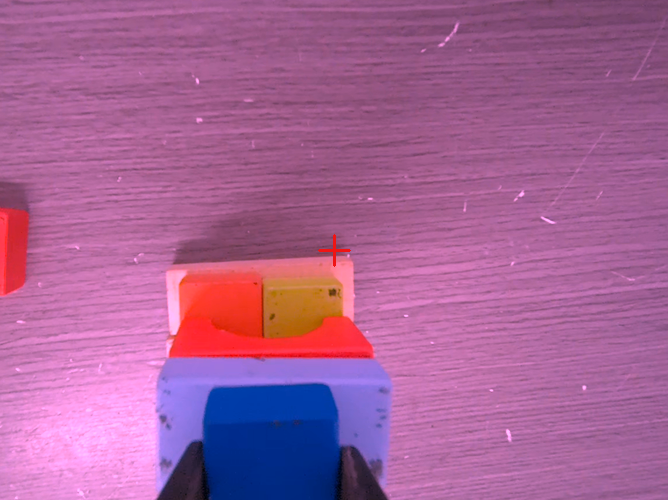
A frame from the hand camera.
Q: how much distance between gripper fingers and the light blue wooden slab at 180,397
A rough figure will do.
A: 3 centimetres.
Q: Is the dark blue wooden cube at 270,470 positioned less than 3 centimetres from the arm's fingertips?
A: Yes.
